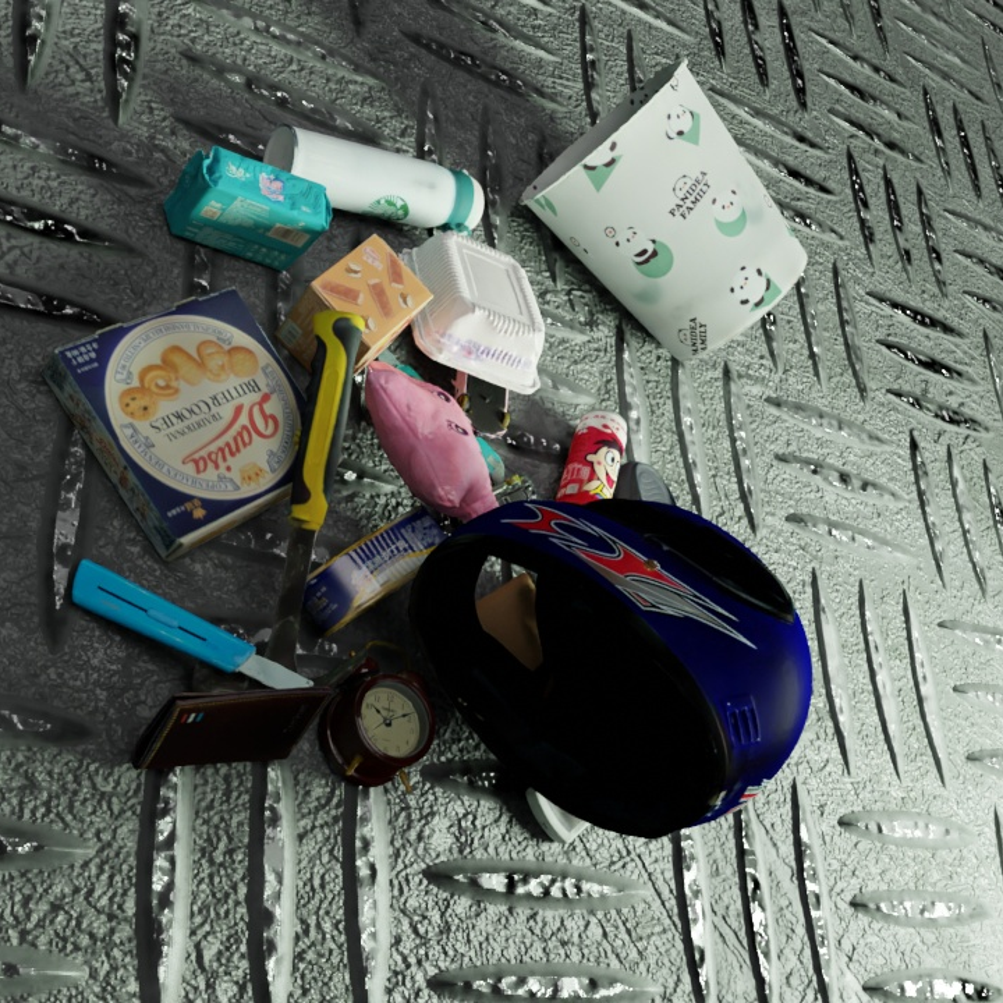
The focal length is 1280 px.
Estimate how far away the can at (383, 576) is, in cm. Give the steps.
Edge pixels: (303, 616), (441, 521)
True size across the line of sight: about 14.0 cm
Size in the image = sqrt((441 - 303)^2 + (616 - 521)^2) = 168 px
Depth = focal length * true size / size in the image = 1280 * 14.0 / 168 = 106.7 cm
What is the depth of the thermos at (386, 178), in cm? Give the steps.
Edge pixels: (264, 153), (484, 210)
True size across the line of sight: about 22.3 cm
Size in the image = sqrt((484 - 264)^2 + (210 - 153)^2) = 227 px
Depth = focal length * true size / size in the image = 1280 * 22.3 / 227 = 125.7 cm
